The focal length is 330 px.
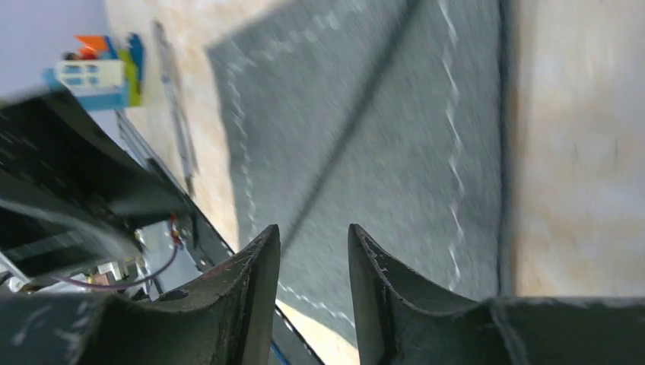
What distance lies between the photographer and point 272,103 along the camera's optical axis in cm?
26.1

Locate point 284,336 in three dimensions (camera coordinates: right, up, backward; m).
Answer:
(-0.043, -0.170, -0.366)

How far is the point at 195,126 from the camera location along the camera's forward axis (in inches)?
15.62

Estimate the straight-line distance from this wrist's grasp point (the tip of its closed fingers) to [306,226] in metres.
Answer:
0.124

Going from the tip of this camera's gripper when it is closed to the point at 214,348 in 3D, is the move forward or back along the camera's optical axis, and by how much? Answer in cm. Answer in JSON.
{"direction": "back", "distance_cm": 9.4}

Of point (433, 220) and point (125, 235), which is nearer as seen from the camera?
point (433, 220)

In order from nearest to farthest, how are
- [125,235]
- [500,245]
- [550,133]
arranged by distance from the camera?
1. [550,133]
2. [500,245]
3. [125,235]

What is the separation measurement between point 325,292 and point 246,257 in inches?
7.55

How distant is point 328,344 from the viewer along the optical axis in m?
0.298

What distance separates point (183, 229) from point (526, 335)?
56.5 cm

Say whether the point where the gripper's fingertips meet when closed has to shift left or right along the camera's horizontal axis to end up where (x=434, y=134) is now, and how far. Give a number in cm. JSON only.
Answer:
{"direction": "right", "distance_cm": 5.9}

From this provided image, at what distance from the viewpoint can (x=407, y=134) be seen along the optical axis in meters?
0.174

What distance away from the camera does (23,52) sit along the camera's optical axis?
565mm

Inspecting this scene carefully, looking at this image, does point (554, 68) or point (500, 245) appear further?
point (500, 245)

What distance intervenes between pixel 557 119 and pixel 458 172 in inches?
1.83

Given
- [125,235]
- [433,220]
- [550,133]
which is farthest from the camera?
[125,235]

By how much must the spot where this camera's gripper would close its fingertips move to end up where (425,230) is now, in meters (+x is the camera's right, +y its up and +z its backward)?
(0.061, -0.005, -0.033)

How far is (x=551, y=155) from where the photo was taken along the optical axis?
5.01 inches

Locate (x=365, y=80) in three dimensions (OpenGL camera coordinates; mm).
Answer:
(24, 59, -185)

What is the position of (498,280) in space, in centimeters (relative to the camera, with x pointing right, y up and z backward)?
(8.5, -4.6, -15.8)

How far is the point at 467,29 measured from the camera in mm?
138

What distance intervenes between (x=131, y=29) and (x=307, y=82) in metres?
0.412

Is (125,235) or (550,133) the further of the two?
(125,235)

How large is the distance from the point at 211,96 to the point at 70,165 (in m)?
0.151

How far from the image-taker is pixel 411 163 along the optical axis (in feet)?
0.582

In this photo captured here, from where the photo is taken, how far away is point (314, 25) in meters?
0.202

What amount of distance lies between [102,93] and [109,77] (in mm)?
38
